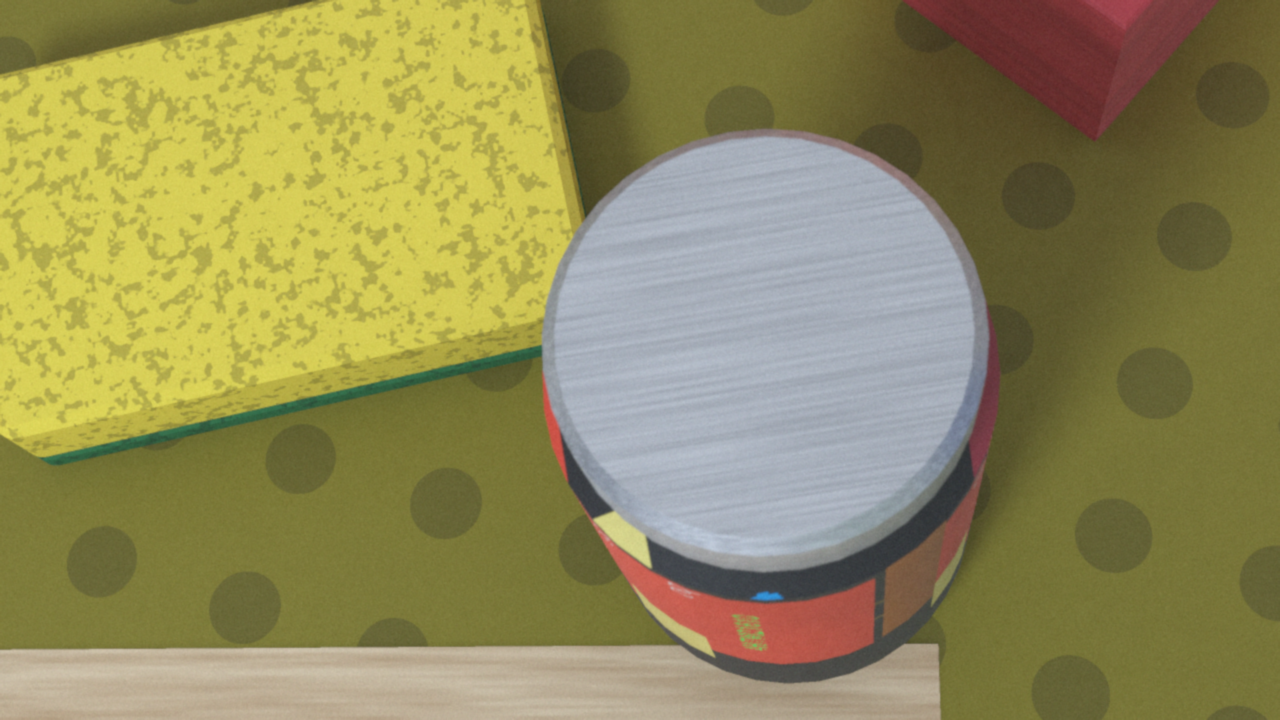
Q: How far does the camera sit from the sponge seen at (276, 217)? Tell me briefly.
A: Around 15.1 in.
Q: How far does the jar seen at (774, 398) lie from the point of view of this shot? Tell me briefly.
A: Around 10.7 in.
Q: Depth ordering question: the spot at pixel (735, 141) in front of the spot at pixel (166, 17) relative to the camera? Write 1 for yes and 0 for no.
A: 1
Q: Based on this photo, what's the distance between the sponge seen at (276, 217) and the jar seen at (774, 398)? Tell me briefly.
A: About 5.7 in, straight-line.
